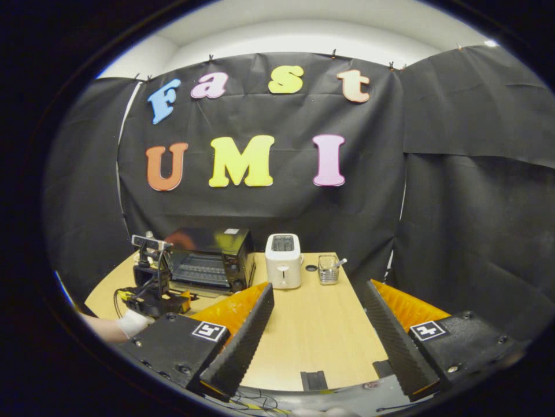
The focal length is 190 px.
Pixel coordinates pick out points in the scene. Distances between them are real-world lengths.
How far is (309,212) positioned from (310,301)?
54.7 cm

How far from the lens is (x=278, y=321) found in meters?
0.476

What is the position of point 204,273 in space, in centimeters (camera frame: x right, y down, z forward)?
(-31.2, 29.6, 68.3)

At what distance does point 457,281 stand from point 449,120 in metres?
0.752

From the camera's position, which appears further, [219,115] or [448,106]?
[219,115]

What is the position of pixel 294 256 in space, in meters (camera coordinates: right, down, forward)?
(0.055, 0.187, 0.619)

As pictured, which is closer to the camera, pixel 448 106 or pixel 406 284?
pixel 448 106

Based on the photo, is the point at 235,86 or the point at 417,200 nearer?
the point at 417,200

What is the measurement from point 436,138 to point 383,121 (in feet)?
1.222

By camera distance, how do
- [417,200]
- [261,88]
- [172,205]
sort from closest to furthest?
[417,200] < [261,88] < [172,205]

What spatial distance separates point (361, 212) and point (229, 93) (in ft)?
3.694

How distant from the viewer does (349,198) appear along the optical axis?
3.107ft

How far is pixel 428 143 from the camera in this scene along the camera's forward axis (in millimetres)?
575

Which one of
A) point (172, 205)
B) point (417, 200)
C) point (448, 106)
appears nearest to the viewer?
point (448, 106)

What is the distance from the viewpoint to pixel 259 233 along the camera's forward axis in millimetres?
1033

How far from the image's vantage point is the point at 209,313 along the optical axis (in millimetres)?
93

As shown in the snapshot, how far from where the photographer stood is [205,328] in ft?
0.234

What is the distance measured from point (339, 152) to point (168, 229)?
115.8cm

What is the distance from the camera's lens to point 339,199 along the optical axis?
954 millimetres

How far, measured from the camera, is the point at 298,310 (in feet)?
1.708

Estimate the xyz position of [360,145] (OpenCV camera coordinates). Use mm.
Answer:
(430, -390, 869)

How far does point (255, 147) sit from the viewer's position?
95.6 centimetres

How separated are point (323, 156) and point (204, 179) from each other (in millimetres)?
669
